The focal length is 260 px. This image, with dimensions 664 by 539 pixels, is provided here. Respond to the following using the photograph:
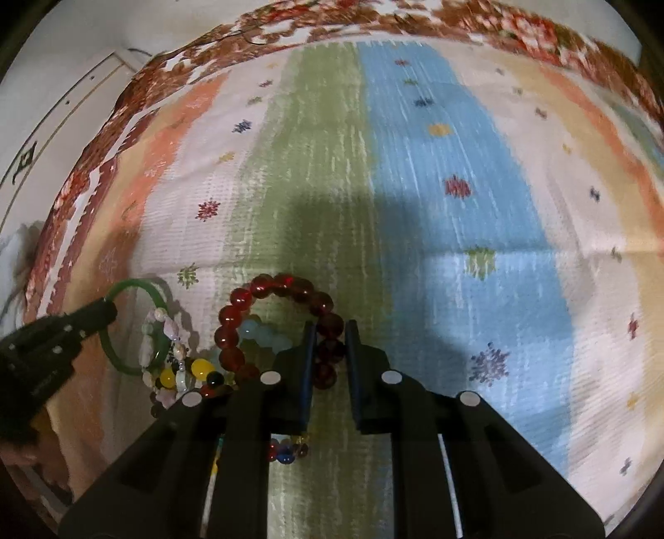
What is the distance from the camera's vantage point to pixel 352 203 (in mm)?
163

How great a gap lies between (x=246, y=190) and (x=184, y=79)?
544mm

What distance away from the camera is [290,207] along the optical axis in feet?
0.565

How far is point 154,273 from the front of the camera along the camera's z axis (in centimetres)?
17.4

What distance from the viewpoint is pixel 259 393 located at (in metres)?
0.067

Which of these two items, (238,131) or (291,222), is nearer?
(291,222)

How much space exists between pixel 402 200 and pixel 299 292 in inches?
3.47

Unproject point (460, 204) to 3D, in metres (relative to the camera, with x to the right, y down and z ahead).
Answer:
(0.084, -0.042, 0.148)

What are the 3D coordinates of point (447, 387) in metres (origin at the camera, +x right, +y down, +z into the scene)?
(0.058, 0.060, 0.108)

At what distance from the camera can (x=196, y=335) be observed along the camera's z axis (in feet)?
0.476

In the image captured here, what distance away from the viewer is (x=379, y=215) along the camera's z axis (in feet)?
0.512

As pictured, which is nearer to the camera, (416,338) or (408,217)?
(416,338)

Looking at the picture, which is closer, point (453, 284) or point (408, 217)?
point (453, 284)

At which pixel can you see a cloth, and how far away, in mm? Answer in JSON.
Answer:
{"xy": [435, 215], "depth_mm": 148}

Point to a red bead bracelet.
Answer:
(266,289)

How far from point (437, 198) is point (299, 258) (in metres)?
0.097

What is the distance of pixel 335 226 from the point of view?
159 millimetres

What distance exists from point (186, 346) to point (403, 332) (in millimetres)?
135

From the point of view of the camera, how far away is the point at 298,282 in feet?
0.447
